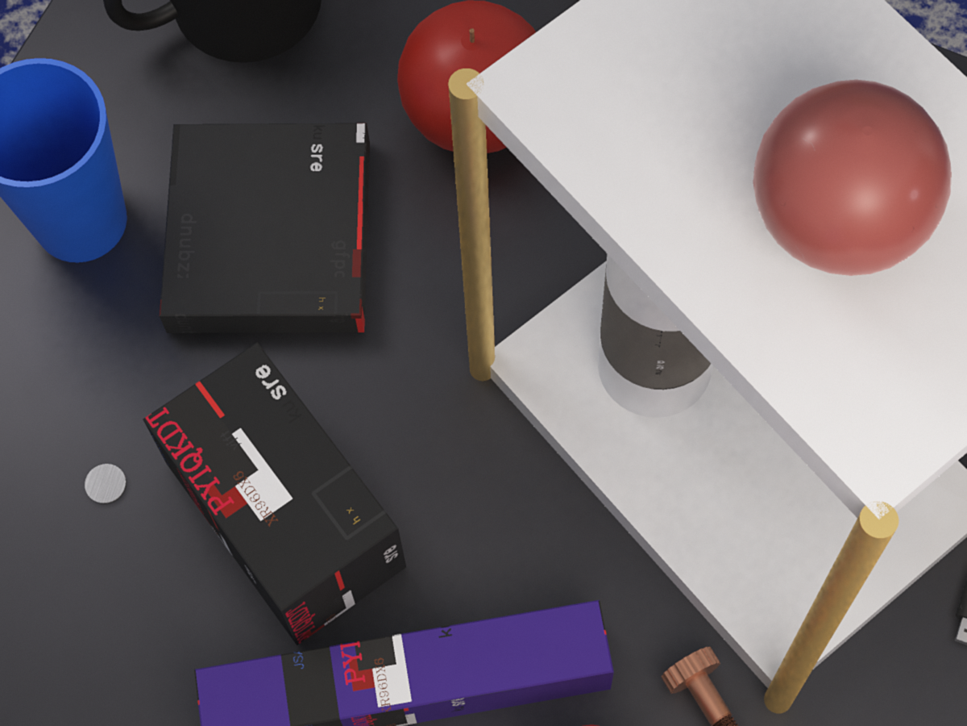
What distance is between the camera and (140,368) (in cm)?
104.1

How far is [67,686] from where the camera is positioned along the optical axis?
3.206 ft

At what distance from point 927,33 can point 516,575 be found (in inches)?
44.98

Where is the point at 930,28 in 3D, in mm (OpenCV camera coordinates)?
(451, -337, 1957)

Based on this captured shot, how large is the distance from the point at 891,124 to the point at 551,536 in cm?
38.8

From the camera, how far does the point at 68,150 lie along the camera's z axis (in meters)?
1.05

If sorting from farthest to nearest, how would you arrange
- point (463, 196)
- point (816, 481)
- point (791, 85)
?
point (816, 481) > point (463, 196) > point (791, 85)

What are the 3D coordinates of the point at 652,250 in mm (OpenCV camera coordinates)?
(64, -42, 730)

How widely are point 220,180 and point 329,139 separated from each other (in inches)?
2.52

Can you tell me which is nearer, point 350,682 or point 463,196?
point 463,196

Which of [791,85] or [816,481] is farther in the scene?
[816,481]

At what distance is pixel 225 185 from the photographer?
1054mm

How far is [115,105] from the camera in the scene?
110.2cm

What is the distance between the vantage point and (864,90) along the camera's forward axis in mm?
680

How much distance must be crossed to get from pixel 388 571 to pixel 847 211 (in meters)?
0.39

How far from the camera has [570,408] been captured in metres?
1.01

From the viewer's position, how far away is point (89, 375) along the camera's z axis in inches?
40.95

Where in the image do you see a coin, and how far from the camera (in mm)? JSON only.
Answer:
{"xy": [105, 483], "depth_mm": 1015}
